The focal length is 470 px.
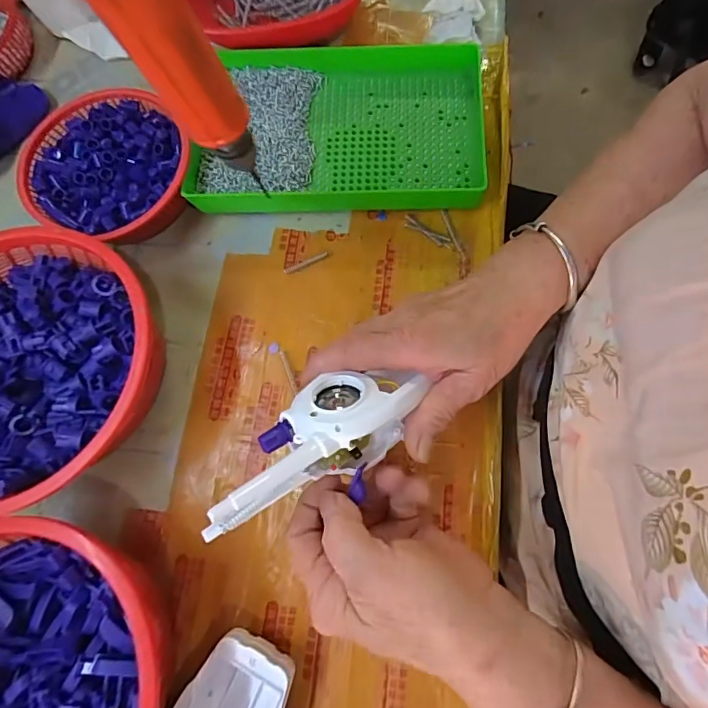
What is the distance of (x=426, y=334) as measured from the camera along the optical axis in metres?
0.279

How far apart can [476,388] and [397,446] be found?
0.060m

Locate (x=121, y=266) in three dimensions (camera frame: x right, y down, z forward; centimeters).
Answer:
(-15.5, -6.3, 33.5)

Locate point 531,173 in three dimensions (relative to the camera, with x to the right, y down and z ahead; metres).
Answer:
(0.478, -0.488, 1.170)

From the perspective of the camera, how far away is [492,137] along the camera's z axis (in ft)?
1.275

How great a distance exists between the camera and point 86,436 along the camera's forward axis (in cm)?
33.2

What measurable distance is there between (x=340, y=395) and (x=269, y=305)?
0.133 m

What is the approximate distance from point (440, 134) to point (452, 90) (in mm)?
47

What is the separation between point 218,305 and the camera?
0.398 metres

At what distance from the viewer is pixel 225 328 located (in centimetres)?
39.4

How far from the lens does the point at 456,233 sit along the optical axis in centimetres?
37.6

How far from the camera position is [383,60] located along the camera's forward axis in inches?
15.46

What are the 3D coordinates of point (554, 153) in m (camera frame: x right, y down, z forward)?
(0.540, -0.540, 1.154)

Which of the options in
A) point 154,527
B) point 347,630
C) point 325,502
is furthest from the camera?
point 154,527

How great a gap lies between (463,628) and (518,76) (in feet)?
4.168

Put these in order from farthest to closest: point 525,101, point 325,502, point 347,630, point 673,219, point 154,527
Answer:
point 525,101 > point 154,527 > point 325,502 > point 347,630 > point 673,219

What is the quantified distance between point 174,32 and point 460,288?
20.3 cm

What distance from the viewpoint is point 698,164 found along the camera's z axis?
273 millimetres

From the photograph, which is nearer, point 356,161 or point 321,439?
point 321,439

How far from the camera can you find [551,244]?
0.286m

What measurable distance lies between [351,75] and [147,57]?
0.869 ft

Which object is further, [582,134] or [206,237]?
[582,134]

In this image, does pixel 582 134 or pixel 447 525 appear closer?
pixel 447 525
